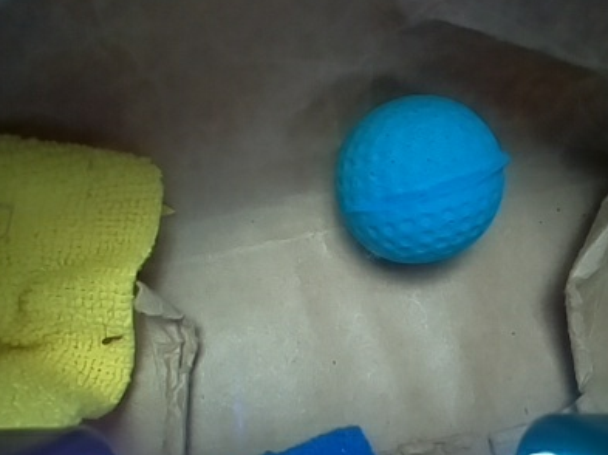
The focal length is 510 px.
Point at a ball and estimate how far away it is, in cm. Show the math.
Location: (418, 175)
Edge pixels: (336, 179), (503, 179)
Span in the image = 503 − 336 = 167 px
Actual span ≈ 3.8 cm
Depth = focal length × actual span / span in the image = 510 × 3.8 / 167 = 11.6 cm
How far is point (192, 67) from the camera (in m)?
0.112
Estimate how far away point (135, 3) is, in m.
0.090
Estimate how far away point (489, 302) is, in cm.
14.0
